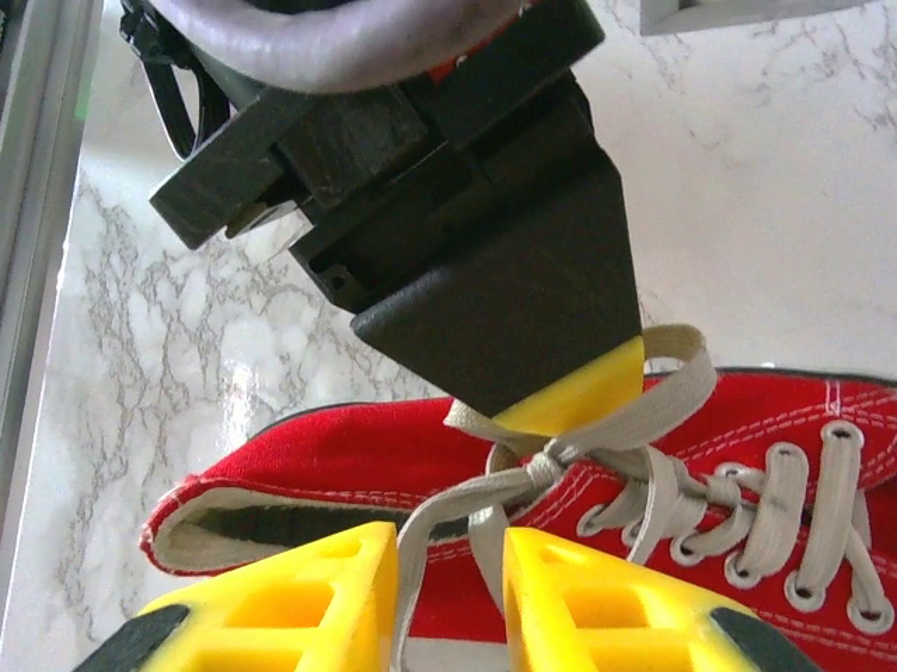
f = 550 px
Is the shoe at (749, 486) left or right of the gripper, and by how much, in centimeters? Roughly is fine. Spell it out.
eight centimetres to the right
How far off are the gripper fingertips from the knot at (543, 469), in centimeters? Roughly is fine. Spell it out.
four centimetres
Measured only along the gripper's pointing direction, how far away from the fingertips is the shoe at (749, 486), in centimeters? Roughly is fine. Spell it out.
five centimetres
